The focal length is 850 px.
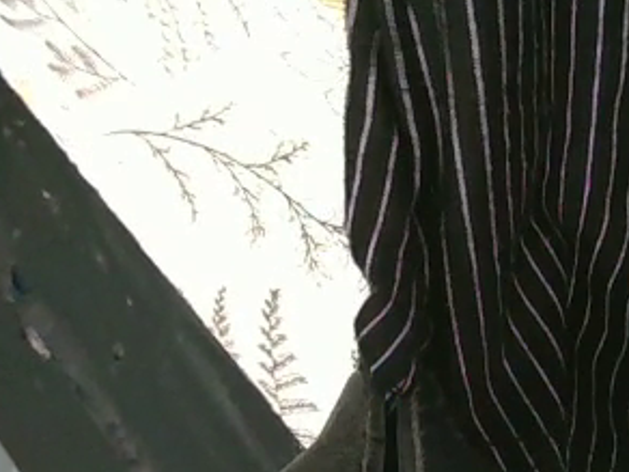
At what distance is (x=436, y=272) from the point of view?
0.146 metres

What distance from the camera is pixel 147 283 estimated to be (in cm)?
26.2

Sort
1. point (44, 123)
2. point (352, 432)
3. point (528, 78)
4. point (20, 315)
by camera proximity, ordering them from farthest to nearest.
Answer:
point (20, 315) > point (44, 123) > point (528, 78) > point (352, 432)

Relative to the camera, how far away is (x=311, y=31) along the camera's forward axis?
20.8 cm

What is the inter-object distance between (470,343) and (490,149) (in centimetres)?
3.5

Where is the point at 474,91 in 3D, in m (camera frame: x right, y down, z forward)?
(0.028, -0.025, 0.144)

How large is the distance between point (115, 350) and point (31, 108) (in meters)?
0.083

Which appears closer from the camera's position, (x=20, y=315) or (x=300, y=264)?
(x=300, y=264)

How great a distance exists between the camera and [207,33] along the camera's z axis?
231mm

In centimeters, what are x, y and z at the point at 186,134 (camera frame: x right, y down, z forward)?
(-3.5, -2.8, 24.1)

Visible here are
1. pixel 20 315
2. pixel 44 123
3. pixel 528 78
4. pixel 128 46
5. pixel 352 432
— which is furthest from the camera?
pixel 20 315

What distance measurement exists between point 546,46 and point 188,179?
0.394 feet

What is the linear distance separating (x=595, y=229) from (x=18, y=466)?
25.1 centimetres

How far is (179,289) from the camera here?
252 mm

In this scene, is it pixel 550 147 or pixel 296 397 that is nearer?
pixel 550 147

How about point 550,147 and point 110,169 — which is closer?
point 550,147

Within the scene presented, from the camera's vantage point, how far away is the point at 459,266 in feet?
0.484

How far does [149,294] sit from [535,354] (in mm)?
137

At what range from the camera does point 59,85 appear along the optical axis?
0.275 meters

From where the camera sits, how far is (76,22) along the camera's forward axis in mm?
266

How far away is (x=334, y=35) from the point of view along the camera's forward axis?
0.669 feet

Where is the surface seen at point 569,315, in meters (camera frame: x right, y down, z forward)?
(0.051, 0.016, 0.163)

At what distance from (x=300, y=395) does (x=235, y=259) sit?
41mm
